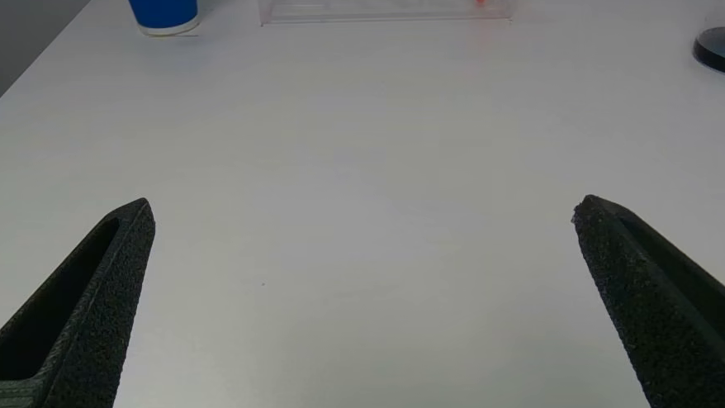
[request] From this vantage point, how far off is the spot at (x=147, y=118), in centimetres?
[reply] 39.3 cm
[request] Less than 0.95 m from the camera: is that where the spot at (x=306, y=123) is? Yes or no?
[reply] yes
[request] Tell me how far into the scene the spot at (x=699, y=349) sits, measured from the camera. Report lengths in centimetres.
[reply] 8.2 cm
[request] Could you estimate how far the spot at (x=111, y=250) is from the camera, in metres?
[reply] 0.096 m
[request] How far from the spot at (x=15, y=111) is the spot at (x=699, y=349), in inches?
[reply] 18.5 in
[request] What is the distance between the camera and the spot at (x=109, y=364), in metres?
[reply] 0.090 m
